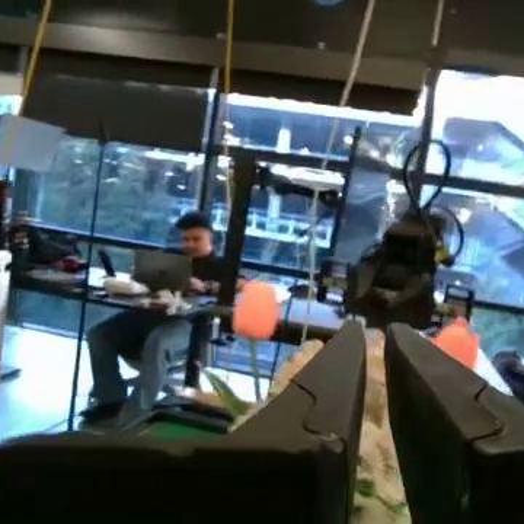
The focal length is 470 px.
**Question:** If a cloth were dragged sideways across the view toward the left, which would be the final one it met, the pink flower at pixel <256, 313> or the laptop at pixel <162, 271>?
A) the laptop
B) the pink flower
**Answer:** A

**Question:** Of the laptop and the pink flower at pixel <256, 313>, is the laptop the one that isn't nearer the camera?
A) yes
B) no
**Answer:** A

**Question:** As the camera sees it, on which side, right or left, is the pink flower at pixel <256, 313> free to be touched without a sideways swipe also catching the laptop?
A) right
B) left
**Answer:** A

